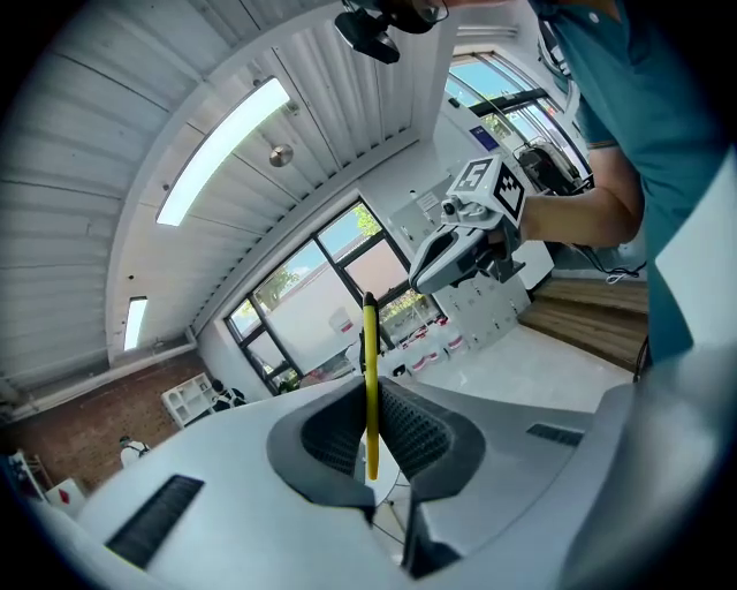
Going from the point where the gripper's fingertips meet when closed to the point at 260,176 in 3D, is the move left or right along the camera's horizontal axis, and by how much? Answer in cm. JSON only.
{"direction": "left", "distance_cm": 138.0}

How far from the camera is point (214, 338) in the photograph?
3.403m

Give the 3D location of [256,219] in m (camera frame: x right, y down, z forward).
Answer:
(-1.815, -1.149, 2.397)

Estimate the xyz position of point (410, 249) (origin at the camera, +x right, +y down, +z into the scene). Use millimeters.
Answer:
(540, -541, 2202)

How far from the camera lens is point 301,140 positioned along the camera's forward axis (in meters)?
1.648

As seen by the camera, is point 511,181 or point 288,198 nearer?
point 511,181

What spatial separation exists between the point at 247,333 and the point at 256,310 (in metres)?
0.813

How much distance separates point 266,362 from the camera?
3.746 metres

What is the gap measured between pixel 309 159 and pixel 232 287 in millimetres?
2870

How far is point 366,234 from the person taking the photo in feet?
10.493

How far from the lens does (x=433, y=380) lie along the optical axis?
2290mm

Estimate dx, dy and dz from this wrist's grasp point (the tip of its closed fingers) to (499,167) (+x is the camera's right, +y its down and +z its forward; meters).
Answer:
(0.150, -0.204, 0.045)

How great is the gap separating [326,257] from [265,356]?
2872mm

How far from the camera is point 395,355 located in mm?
2880

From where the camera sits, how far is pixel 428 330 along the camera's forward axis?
264.9cm

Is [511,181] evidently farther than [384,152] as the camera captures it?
No

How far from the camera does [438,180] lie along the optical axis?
2.614 m

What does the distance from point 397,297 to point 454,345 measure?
1290 millimetres

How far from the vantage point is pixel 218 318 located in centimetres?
342.2

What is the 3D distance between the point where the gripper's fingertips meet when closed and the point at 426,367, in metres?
2.825

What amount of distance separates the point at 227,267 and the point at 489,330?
4626mm

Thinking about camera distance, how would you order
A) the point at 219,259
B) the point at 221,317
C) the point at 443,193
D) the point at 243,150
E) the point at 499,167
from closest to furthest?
1. the point at 499,167
2. the point at 243,150
3. the point at 443,193
4. the point at 219,259
5. the point at 221,317

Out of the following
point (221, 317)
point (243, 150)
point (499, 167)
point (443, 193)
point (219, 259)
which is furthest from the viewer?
point (221, 317)

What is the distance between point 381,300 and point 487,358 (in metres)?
1.970

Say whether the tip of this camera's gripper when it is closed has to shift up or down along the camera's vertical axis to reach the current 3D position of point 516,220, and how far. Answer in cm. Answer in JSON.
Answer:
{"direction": "up", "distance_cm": 13.7}

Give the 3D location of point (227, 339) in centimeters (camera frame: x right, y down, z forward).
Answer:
(-345.3, 118.7, 347.0)

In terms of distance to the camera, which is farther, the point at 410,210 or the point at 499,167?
the point at 410,210
